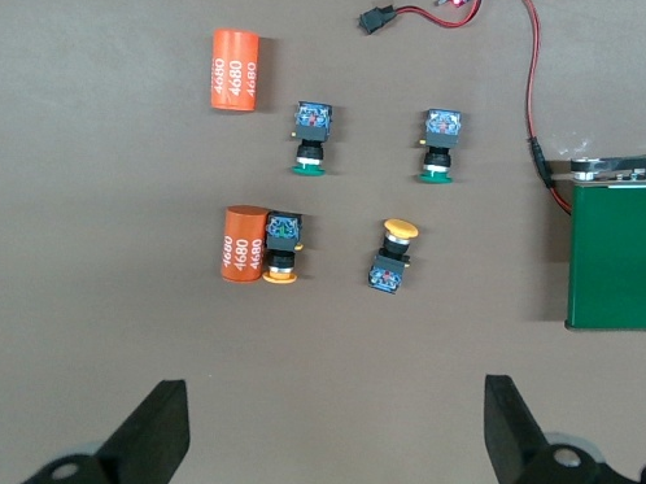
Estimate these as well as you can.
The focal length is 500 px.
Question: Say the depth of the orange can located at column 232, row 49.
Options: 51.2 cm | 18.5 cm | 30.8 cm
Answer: 51.2 cm

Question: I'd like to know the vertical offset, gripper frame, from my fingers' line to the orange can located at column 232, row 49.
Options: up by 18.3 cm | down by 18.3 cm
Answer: up by 18.3 cm

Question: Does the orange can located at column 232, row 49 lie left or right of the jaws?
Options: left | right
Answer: left

